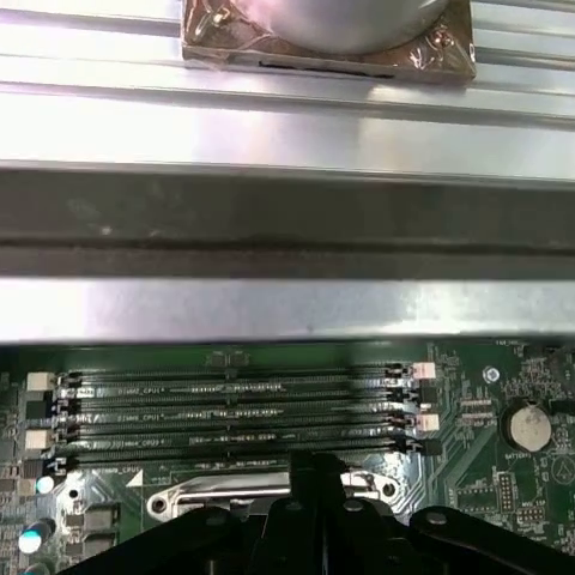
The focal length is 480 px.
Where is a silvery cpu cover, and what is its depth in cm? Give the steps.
Position in the image: (392, 38)
Edges: (183, 40), (472, 40)
Size in pixels = 472 - 183 = 289 px
Actual size: about 15.6 cm
Depth = focal length * actual size / size in pixels = 480 * 15.6 / 289 = 25.9 cm
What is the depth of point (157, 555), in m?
0.092
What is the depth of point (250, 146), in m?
0.241
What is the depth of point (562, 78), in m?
0.276
